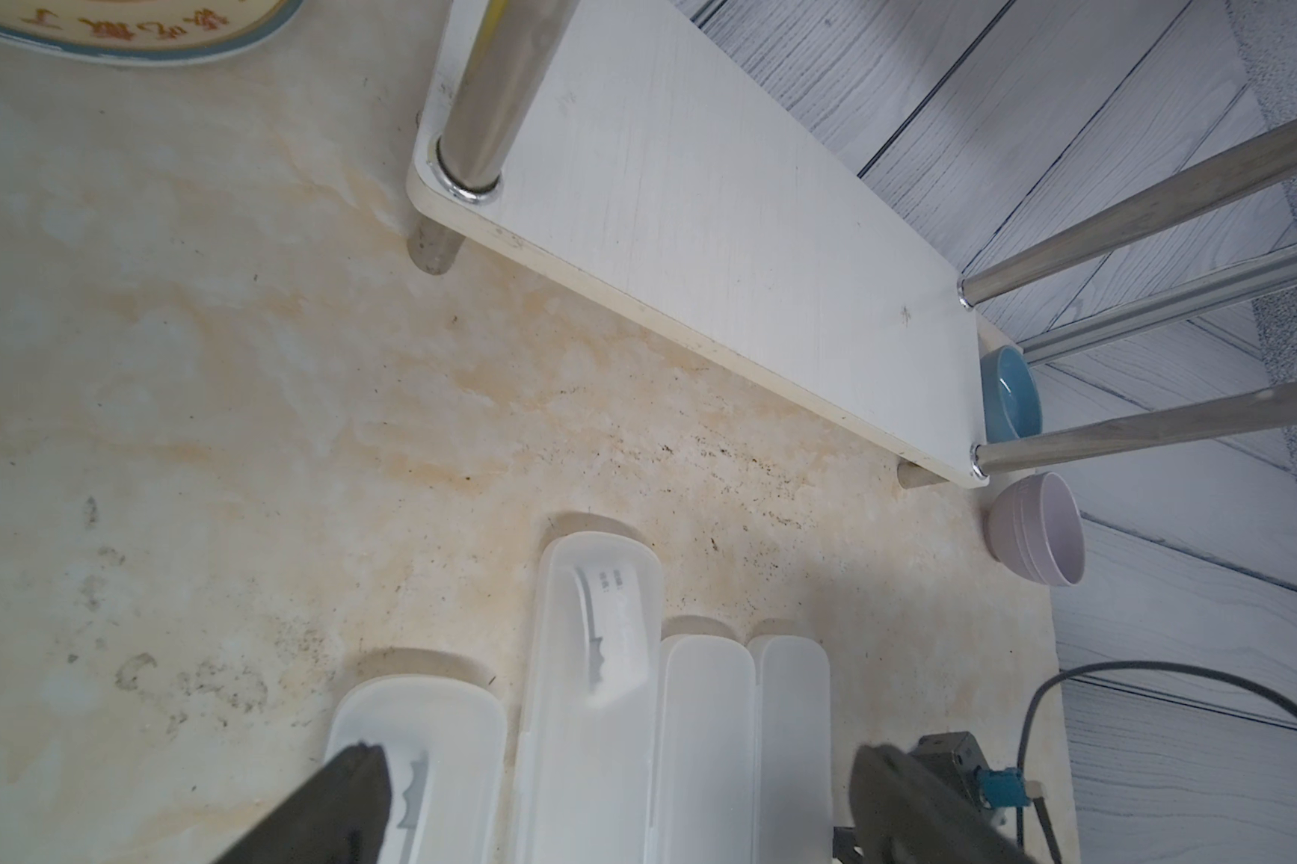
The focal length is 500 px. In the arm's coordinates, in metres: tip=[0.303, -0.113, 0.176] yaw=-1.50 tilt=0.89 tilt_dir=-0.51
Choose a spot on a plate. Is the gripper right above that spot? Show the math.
Plate: at (126, 32)
Spot straight below the gripper: (407, 672)
Gap right in the picture ≈ -0.127 m
Gap up in the picture ≈ 0.232 m
Picture right, in the arm's axes = (cos(yaw), sin(yaw)) = (cos(-1.50), sin(-1.50)) = (0.071, -0.997)
Picture up, in the arm's axes = (-sin(yaw), cos(yaw)) = (0.997, 0.071)
Move = gap right × picture right + gap up × picture up = -0.127 × (0.071, -0.997) + 0.232 × (0.997, 0.071) = (0.222, 0.143) m
Goal = tip + move = (0.303, -0.113) + (0.222, 0.143) = (0.525, 0.030) m
Length of the move = √(0.222² + 0.143²) = 0.264 m
Lined up (within 0.02 m)? 0.264 ≥ 0.02, so no
